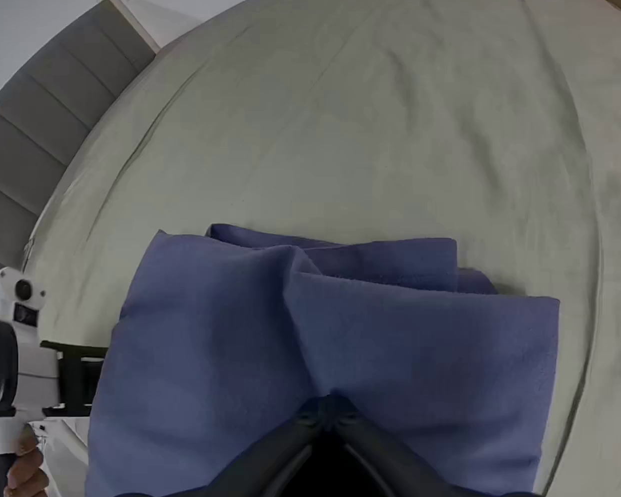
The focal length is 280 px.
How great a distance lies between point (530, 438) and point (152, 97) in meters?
0.683

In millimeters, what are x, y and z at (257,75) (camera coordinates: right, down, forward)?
(-65, -211, 306)

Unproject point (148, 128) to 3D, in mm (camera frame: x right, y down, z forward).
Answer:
(-248, -192, 375)

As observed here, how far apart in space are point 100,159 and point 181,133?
27.5 centimetres

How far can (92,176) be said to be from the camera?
1.353 ft

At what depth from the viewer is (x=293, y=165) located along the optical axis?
7.91 inches

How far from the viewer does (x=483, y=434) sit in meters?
0.083

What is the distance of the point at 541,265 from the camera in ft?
0.362

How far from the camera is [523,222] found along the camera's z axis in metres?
0.123

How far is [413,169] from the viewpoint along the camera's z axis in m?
0.162

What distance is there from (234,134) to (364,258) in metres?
0.189

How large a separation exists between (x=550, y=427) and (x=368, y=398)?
0.287 feet

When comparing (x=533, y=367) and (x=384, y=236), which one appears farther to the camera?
(x=384, y=236)

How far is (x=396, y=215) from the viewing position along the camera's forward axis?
15.3cm

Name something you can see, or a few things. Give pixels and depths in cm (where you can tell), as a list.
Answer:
- grey padded headboard [25, 149]
- shirt [310, 326]: 11.4 cm

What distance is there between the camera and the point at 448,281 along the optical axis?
11.8 cm

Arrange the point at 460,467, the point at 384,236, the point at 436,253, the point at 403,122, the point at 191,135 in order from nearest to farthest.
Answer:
1. the point at 460,467
2. the point at 436,253
3. the point at 384,236
4. the point at 403,122
5. the point at 191,135

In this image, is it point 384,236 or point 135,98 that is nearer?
point 384,236
